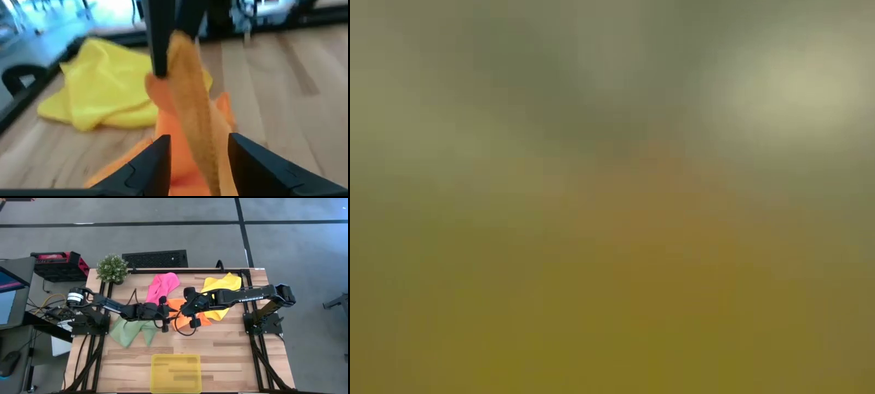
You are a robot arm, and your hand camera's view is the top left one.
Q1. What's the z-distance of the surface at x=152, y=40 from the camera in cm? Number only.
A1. 9

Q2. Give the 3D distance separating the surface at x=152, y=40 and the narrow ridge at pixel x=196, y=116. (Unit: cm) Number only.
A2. 4

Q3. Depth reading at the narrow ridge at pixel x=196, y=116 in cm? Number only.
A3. 9

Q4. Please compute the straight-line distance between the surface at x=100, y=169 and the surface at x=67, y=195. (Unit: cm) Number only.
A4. 26

